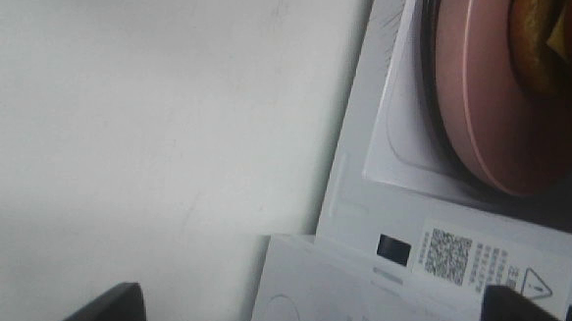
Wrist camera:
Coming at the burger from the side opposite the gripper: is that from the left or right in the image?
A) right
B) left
A
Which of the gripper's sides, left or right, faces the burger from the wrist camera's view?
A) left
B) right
B
